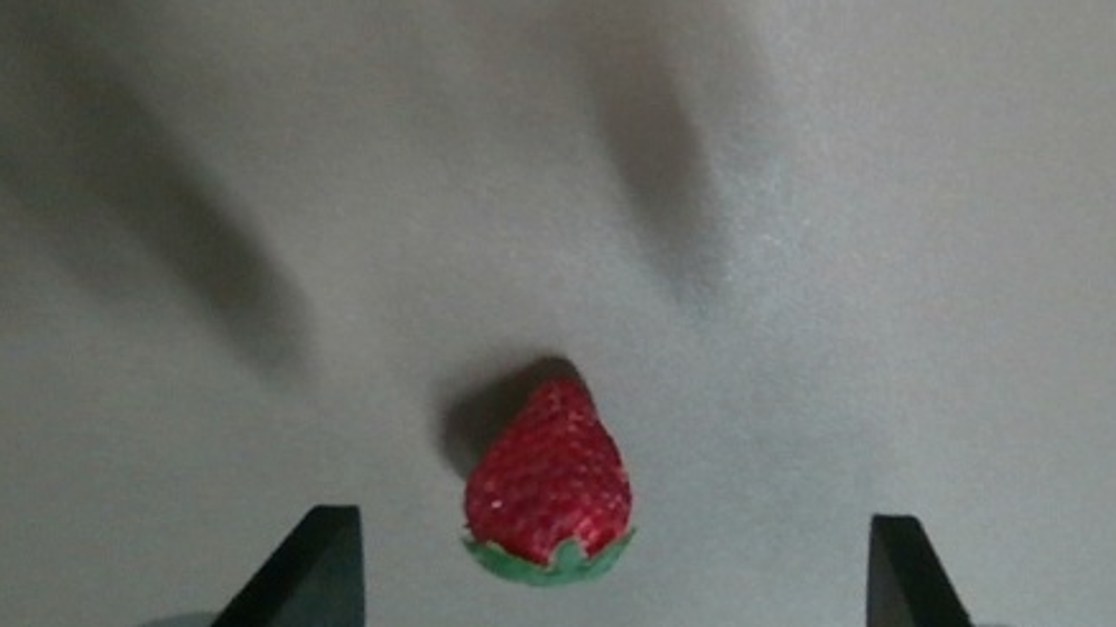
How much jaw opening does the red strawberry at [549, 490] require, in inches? 1.2 in
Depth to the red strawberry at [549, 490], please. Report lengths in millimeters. 175 mm
